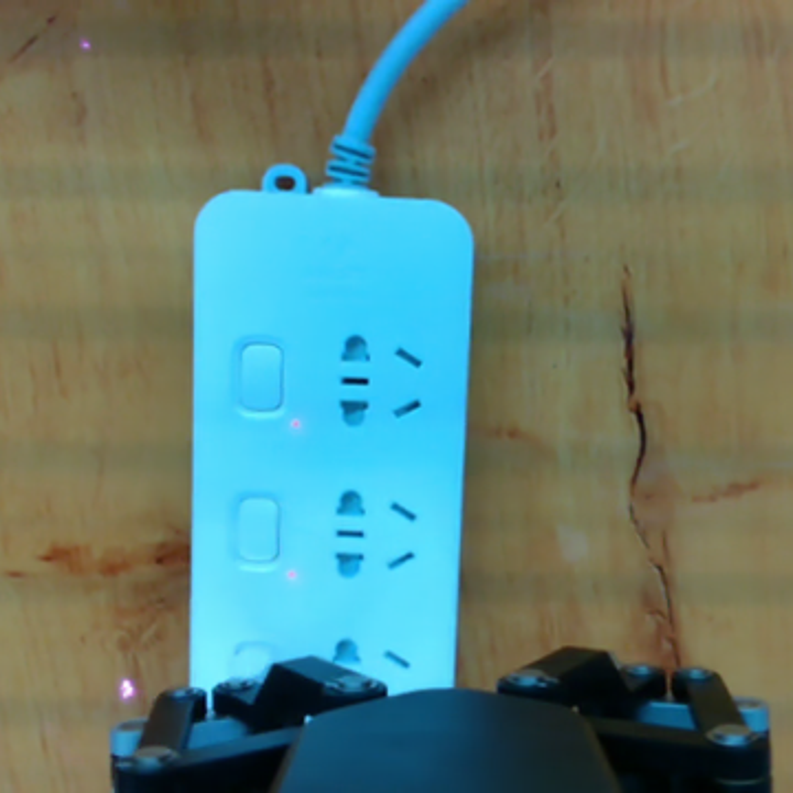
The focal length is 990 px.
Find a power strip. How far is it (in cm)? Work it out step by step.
Pixel: (335, 267)
Endpoints: (195, 427), (463, 430)
Size in pixels = √((463 - 195)² + (430 - 427)²) = 268 px
Physical size ≈ 7.2 cm
Depth = focal length × physical size / size in pixels = 990 × 7.2 / 268 = 26.6 cm
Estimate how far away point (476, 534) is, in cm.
30.1
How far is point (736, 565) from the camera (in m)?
0.303
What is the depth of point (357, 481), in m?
0.270
